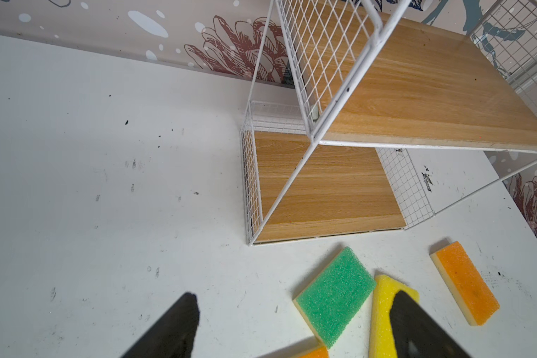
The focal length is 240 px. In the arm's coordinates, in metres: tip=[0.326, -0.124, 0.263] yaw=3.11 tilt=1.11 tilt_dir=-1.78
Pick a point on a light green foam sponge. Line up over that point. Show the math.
Light green foam sponge: at (328, 302)
Going straight down, the gripper lands at: (222, 333)
Error right in the image ≈ 0.135 m
Error up in the image ≈ 0.032 m
Image right, in the arm's axes = (cos(yaw), sin(yaw)) = (cos(3.11), sin(3.11)) = (-1.000, 0.032)
Image up, in the arm's axes = (-sin(yaw), cos(yaw)) = (-0.032, -1.000)
Move = error right · image right + error up · image up = 0.135 · (-1.000, 0.032) + 0.032 · (-0.032, -1.000) = (-0.136, -0.028) m
New position = tip + move = (0.326, -0.124) + (-0.136, -0.028) = (0.190, -0.152) m
Distance to move = √((-0.136)² + (-0.028)²) = 0.139 m
Lined up before moving (within 0.02 m)? 0.139 ≥ 0.02, so no
